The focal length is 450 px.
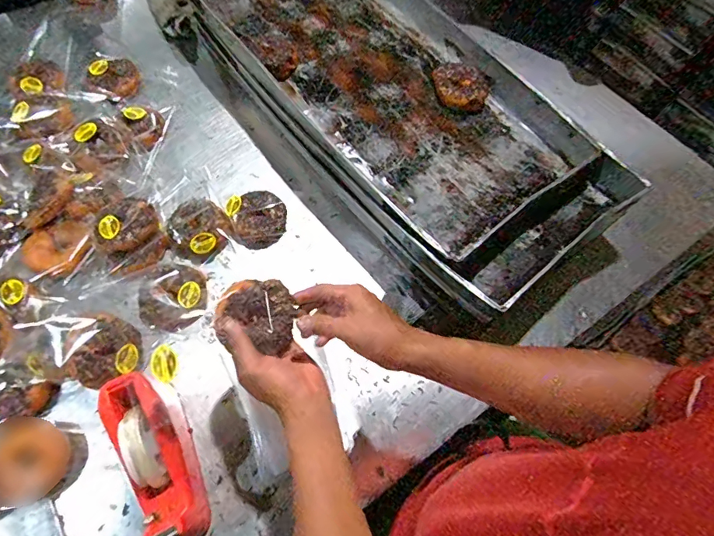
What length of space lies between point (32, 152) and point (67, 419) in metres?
0.479

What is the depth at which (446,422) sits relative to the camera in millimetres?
672

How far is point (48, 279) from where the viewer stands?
66.9 centimetres

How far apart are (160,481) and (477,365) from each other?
1.272 feet

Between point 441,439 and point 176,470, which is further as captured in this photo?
point 441,439

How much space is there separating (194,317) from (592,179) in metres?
0.687

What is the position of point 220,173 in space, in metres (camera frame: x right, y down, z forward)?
(-0.250, -0.174, 0.787)

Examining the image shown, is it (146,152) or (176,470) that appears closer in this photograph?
(176,470)

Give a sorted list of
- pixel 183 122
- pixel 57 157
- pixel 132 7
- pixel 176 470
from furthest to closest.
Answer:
1. pixel 132 7
2. pixel 183 122
3. pixel 57 157
4. pixel 176 470

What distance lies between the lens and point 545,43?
1134 millimetres

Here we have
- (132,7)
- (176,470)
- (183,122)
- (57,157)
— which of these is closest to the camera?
(176,470)

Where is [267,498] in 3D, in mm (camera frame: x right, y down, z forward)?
(-122, 304, 611)

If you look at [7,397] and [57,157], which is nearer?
[7,397]

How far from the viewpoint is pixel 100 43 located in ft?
3.093

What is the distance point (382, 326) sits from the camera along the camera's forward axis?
47.0 centimetres

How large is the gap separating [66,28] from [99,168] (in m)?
0.474

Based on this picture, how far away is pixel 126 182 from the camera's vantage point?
28.98 inches

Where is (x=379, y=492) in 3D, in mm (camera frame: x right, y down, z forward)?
(27, 300, 631)

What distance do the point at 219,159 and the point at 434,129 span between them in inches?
15.73

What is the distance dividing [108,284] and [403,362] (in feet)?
1.614

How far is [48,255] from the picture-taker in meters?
0.685

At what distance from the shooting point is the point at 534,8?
1.070m

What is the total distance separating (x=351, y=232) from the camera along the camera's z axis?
80.1cm
